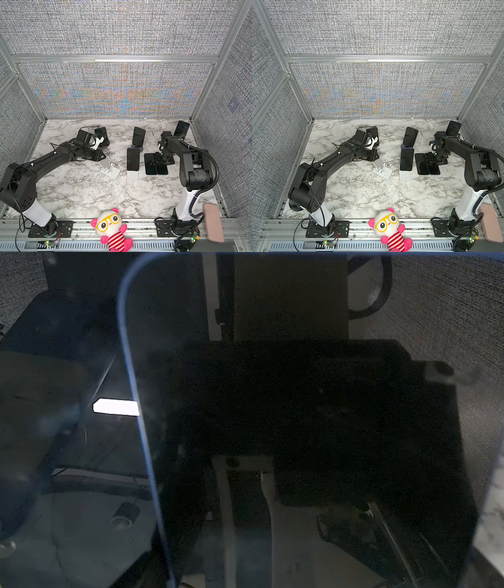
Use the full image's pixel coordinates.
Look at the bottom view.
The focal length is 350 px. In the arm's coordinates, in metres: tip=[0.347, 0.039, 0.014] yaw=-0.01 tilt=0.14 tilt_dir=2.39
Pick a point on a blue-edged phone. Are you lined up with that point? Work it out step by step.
Blue-edged phone: pixel (319, 404)
Where the gripper would land: (300, 549)
Error right in the picture: about 0.006 m
Error up in the picture: about 0.049 m
Picture right, in the arm's axes = (cos(yaw), sin(yaw)) = (cos(-0.01), sin(-0.01)) = (1.000, -0.010)
Picture up, in the arm's axes = (-sin(yaw), cos(yaw)) = (0.010, 1.000)
Move = error right * picture right + error up * picture up = 0.006 * (1.000, -0.010) + 0.049 * (0.010, 1.000) = (0.006, 0.049) m
New position = tip + move = (0.347, 0.039) + (0.006, 0.049) = (0.353, 0.088) m
Length of the move = sqrt(0.006^2 + 0.049^2) = 0.049 m
Lined up (within 0.02 m)? 0.049 >= 0.02, so no
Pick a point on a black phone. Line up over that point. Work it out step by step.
Black phone: pixel (3, 394)
Where the gripper would land: (300, 549)
Error right in the picture: about -0.065 m
Error up in the picture: about 0.047 m
Picture right, in the arm's axes = (cos(yaw), sin(yaw)) = (cos(-0.01), sin(-0.01)) = (1.000, -0.010)
Picture up, in the arm's axes = (-sin(yaw), cos(yaw)) = (0.010, 1.000)
Move = error right * picture right + error up * picture up = -0.065 * (1.000, -0.010) + 0.047 * (0.010, 1.000) = (-0.065, 0.048) m
New position = tip + move = (0.347, 0.039) + (-0.065, 0.048) = (0.282, 0.087) m
Length of the move = sqrt((-0.065)^2 + 0.048^2) = 0.081 m
Already lined up (within 0.02 m)? 0.081 >= 0.02, so no
